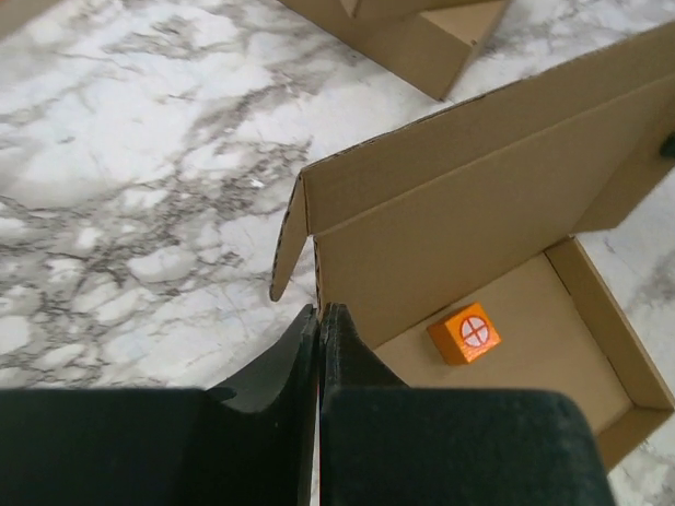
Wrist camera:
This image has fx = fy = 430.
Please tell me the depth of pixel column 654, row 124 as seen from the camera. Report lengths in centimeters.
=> 20.2 centimeters
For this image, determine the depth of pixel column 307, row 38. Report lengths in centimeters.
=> 35.5 centimeters
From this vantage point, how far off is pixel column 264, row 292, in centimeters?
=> 27.9 centimeters
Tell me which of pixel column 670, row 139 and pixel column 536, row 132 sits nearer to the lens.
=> pixel column 536, row 132
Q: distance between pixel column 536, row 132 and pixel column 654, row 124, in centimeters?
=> 9.2 centimeters
